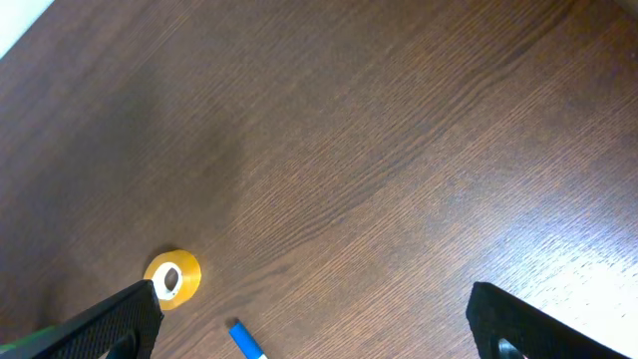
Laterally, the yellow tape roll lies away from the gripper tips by 13.9 centimeters left.
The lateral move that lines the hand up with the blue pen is 7.4 centimeters left.
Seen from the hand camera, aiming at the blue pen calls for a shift down.
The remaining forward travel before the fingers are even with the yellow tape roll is 18.5 centimeters.
